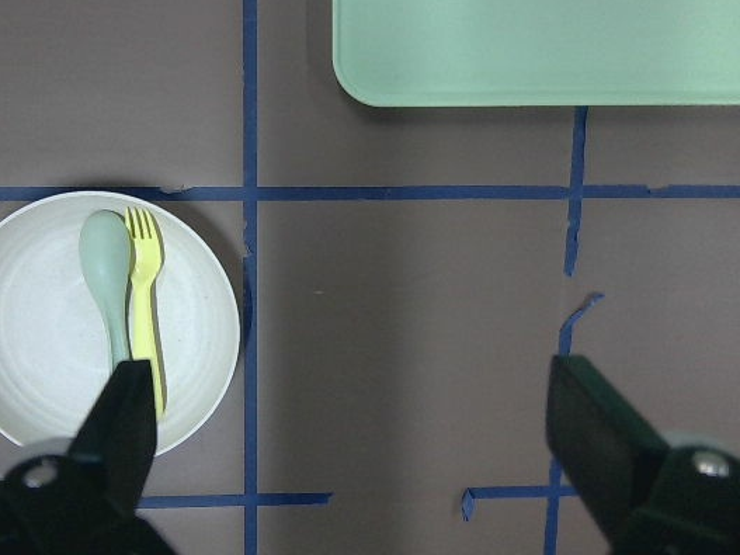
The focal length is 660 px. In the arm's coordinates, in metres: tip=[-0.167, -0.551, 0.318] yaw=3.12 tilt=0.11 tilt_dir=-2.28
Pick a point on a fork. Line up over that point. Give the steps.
Fork: pixel (142, 225)
Where the gripper would land: (295, 216)
Offset right in the image ≈ -0.108 m
Offset up in the image ≈ -0.002 m
Image right, in the arm's axes = (cos(yaw), sin(yaw)) = (cos(3.12), sin(3.12)) = (-1.000, 0.022)
Image up, in the arm's axes = (-sin(yaw), cos(yaw)) = (-0.022, -1.000)
Move = offset right × image right + offset up × image up = -0.108 × (-1.000, 0.022) + (-0.002) × (-0.022, -1.000) = (0.108, 0.000) m
Goal = tip + move = (-0.167, -0.551) + (0.108, 0.000) = (-0.059, -0.551) m
Length of the move = √(0.108² + 0.000²) = 0.108 m
Lined up before the move (within 0.02 m)? 0.108 ≥ 0.02, so no
